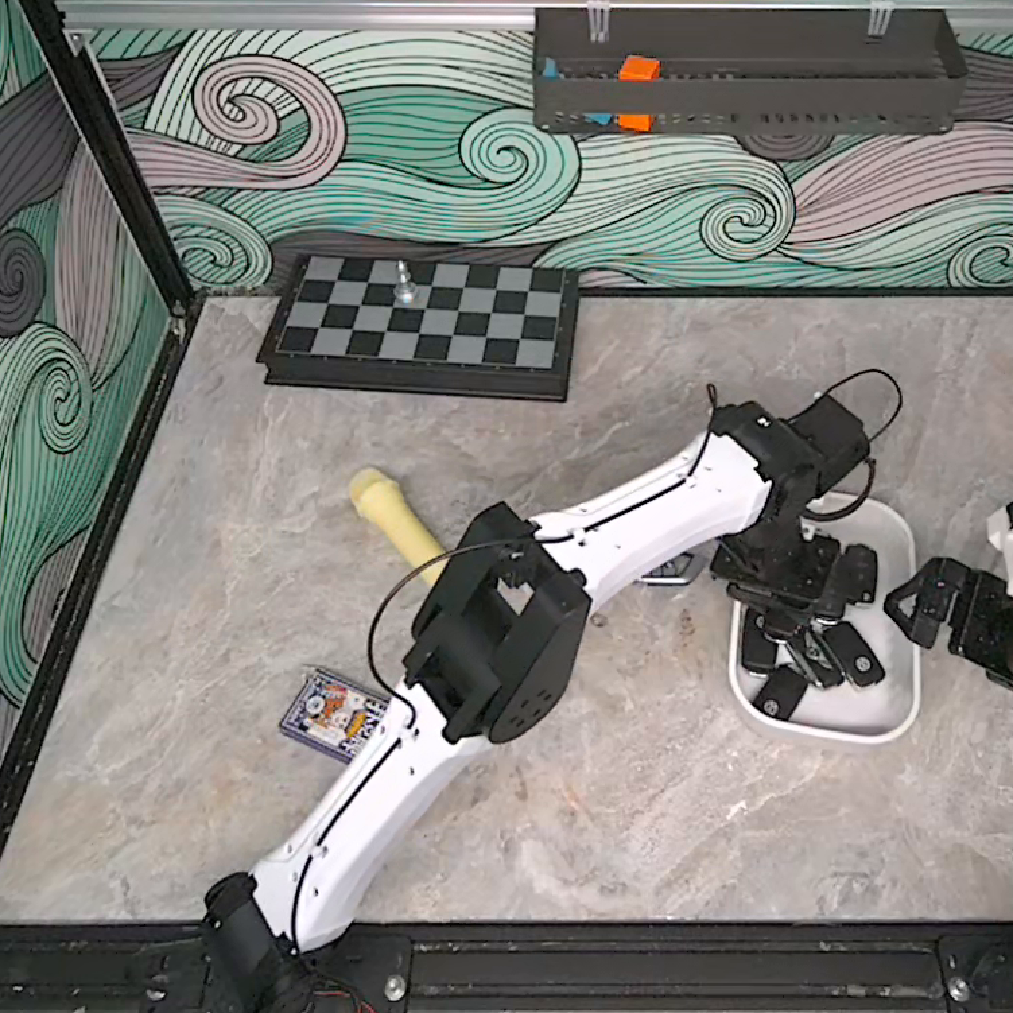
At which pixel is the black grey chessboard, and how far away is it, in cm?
(345, 321), 115.5 cm
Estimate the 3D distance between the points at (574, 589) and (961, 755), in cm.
49.4
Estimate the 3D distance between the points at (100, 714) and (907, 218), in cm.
102.4
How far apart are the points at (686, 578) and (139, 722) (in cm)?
52.2
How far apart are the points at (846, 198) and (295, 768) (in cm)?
85.4
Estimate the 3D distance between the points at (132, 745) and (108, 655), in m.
0.099
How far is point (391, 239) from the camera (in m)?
1.232
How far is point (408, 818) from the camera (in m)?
0.639
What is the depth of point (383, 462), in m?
1.068
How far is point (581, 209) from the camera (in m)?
1.184
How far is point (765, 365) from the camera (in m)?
1.169
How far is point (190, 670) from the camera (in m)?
0.924
